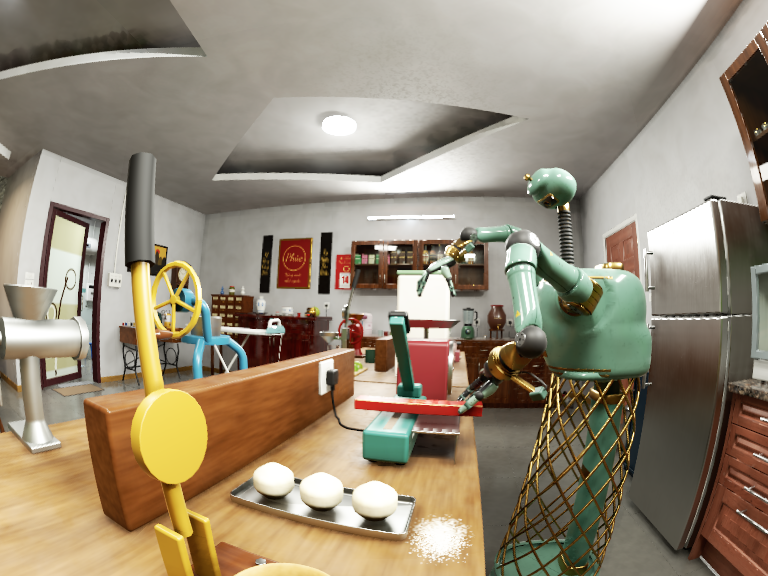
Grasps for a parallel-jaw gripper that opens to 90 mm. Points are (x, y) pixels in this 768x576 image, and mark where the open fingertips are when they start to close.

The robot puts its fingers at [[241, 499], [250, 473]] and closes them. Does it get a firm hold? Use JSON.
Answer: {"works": false, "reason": "slips"}

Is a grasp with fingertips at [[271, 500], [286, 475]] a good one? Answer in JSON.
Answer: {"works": true}

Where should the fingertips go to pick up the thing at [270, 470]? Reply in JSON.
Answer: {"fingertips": [[244, 483], [303, 485]]}

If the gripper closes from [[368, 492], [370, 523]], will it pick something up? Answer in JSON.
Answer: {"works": true}

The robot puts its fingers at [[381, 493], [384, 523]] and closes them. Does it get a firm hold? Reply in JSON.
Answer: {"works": true}

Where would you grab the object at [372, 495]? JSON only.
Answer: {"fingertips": [[340, 505], [407, 504]]}

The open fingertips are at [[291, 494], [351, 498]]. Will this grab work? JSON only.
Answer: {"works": true}

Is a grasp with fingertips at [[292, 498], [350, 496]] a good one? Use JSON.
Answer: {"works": true}

